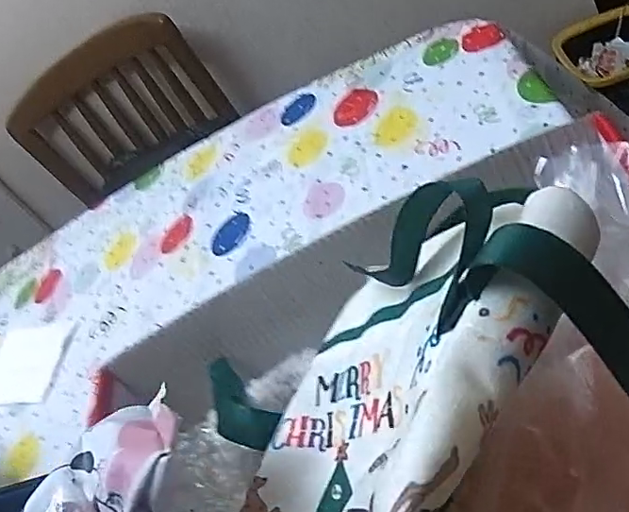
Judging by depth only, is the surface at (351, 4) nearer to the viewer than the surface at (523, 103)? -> No.
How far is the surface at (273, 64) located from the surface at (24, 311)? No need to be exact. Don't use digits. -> Eighty-four centimetres.
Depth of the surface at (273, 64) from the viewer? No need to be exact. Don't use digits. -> One hundred forty centimetres.
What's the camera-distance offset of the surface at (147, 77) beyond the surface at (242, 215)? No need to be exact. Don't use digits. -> Seventy-six centimetres.
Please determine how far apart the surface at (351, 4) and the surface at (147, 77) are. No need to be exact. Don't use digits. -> Forty-two centimetres.
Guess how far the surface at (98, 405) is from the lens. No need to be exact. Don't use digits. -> Thirty-four centimetres.
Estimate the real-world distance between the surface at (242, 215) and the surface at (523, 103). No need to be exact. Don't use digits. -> Twenty-five centimetres.
